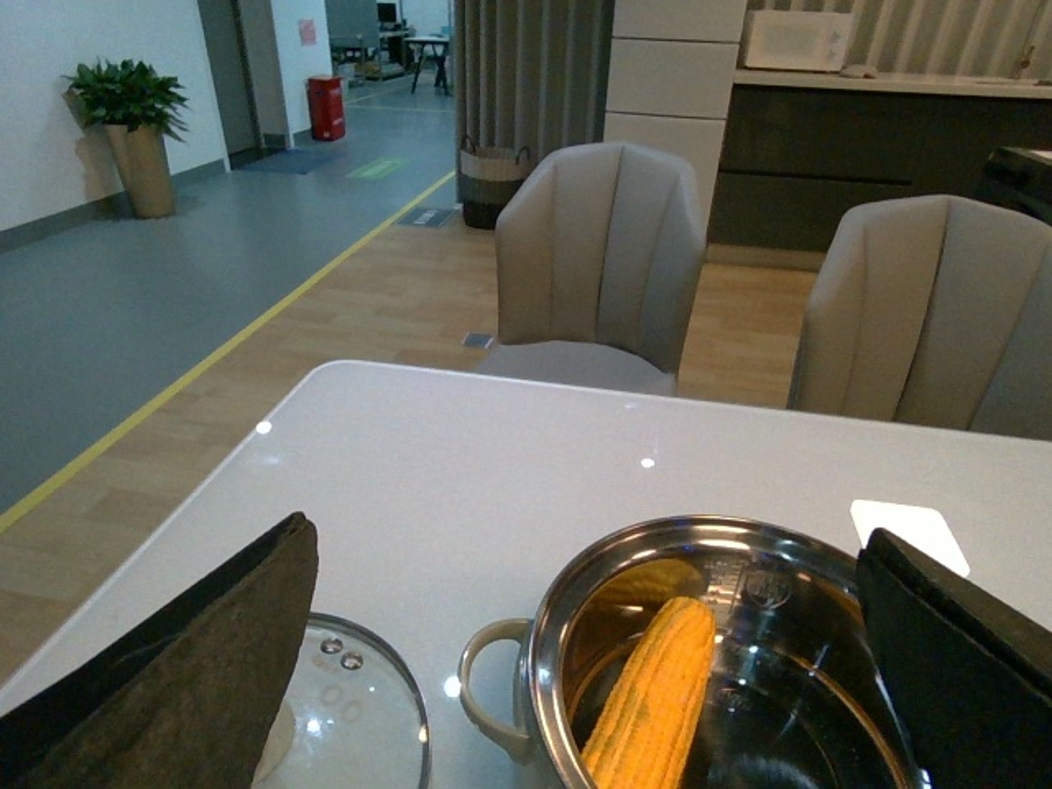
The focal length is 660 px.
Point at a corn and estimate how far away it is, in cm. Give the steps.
Location: (656, 692)
Endpoints: (614, 683), (701, 709)
Apparent span = √((701 - 614)² + (709 - 683)²) = 91 px
Real span ≈ 4.7 cm
Depth = focal length · real span / apparent span = 660 · 4.7 / 91 = 34.1 cm
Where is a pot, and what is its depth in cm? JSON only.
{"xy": [559, 632], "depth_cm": 35.6}
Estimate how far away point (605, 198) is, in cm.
145.6
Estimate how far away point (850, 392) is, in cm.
120.8
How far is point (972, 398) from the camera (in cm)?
117.4
